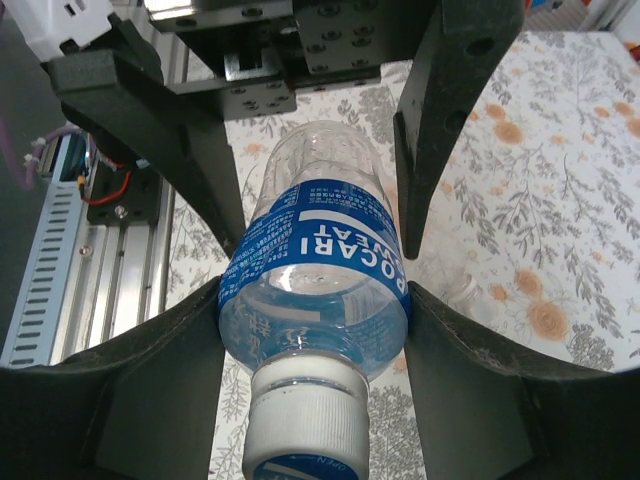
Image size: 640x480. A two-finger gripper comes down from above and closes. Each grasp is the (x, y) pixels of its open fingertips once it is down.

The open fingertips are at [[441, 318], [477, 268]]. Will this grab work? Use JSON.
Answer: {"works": true}

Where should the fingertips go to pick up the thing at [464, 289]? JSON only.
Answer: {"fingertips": [[430, 283], [498, 306]]}

